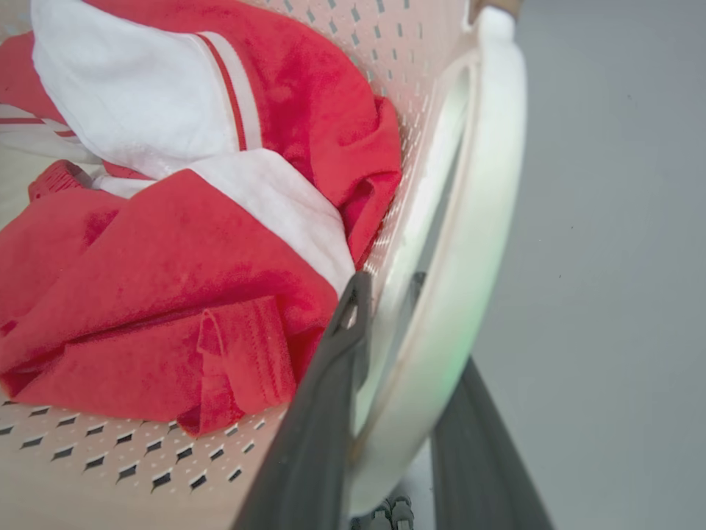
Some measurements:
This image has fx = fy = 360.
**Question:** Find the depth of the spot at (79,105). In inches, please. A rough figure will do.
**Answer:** 8in

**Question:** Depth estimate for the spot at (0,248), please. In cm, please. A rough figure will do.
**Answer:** 17cm

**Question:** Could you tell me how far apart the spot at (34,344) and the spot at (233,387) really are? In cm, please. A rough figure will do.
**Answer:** 8cm

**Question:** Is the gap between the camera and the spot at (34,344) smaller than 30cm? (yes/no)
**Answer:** yes

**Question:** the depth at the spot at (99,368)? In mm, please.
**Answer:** 149mm

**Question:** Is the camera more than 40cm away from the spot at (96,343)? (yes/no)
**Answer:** no

